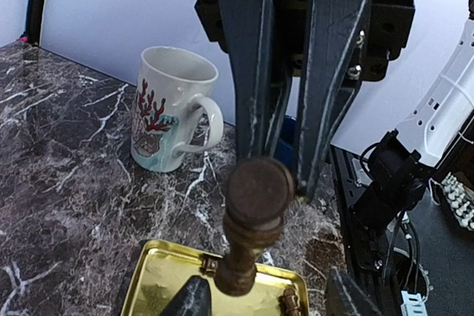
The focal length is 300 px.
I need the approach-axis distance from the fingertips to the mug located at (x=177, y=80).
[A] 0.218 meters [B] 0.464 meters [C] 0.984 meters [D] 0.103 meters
A
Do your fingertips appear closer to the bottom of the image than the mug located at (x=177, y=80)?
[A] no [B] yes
B
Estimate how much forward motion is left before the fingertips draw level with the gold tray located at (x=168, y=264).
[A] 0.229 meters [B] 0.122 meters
B
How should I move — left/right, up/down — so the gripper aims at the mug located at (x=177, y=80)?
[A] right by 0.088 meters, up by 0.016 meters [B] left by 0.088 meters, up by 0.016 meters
B
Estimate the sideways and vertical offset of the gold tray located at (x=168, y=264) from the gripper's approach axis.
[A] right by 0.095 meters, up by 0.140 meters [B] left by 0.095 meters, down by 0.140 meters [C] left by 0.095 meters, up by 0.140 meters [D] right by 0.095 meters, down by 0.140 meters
B
